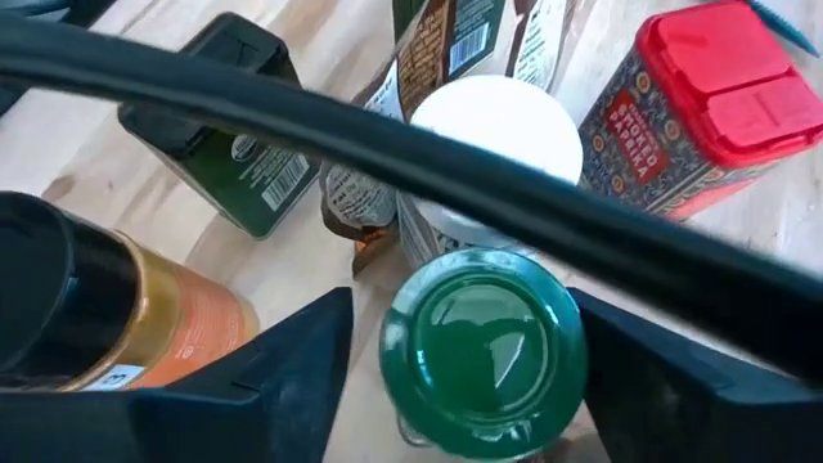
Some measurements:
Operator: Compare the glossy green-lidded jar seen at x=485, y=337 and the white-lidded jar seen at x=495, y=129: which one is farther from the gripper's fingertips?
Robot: the white-lidded jar
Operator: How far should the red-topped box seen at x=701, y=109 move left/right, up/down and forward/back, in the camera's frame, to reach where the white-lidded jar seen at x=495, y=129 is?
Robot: left by 7.7 cm, down by 1.6 cm, back by 3.5 cm
